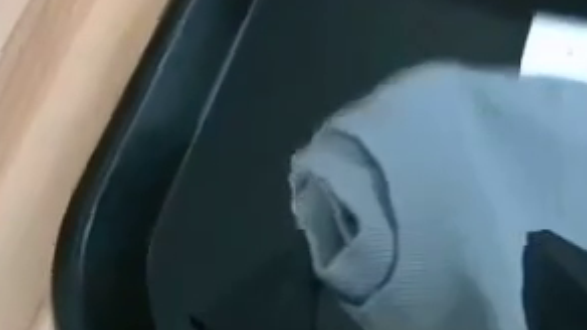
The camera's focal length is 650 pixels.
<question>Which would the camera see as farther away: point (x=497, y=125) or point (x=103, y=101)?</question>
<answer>Point (x=103, y=101).</answer>
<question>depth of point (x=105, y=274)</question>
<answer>Roughly 216 millimeters.</answer>
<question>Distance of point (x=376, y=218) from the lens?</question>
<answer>Roughly 114 millimeters.</answer>
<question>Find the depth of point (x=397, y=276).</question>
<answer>Roughly 115 millimeters.</answer>
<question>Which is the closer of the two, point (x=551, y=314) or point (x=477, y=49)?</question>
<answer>Point (x=551, y=314).</answer>
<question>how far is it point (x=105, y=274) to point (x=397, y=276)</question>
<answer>Roughly 127 millimeters.</answer>
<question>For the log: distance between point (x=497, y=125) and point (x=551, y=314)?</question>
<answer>Roughly 84 millimeters.</answer>
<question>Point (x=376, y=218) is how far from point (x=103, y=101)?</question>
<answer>Roughly 178 millimeters.</answer>
